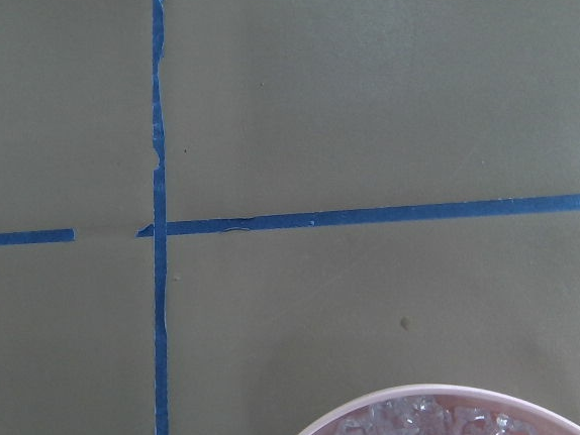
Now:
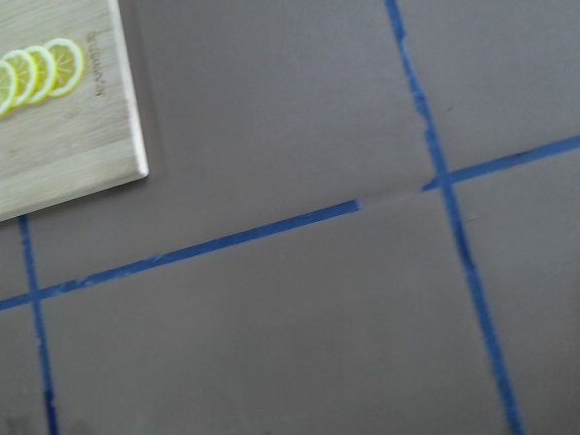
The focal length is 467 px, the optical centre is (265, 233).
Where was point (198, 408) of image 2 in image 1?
out of view
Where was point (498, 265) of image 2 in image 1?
[188, 336]
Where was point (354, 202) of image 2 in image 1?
[70, 231]
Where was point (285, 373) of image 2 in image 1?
out of view
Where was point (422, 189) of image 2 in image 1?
[138, 234]
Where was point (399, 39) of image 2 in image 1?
[156, 59]
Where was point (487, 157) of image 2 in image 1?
[208, 215]
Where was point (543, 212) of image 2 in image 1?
[246, 289]
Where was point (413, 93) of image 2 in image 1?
[154, 124]
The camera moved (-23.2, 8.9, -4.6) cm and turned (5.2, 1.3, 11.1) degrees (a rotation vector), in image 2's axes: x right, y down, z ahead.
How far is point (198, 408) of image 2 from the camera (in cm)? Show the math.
Match in image 1: out of view, so can't triangulate
Depth ≈ 41.1 cm
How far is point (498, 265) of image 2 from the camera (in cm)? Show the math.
Match in image 1: (188, 336)
Lens distortion: small
Without the rotation = (188, 336) rotated by (-5.2, -1.3, -11.1) degrees = (201, 396)
Disparity in x = 201 - 498 = -297 px
Pixels from centre = 201 - 265 = -64 px
Depth = (focal length * move right - pixels from centre * move ahead) / disparity = (467 * (-23.2) - (-64) * (-4.6)) / (-297) = (-10834.4 - 294.4) / (-297) = -11128.8 / (-297) = 37.5 cm
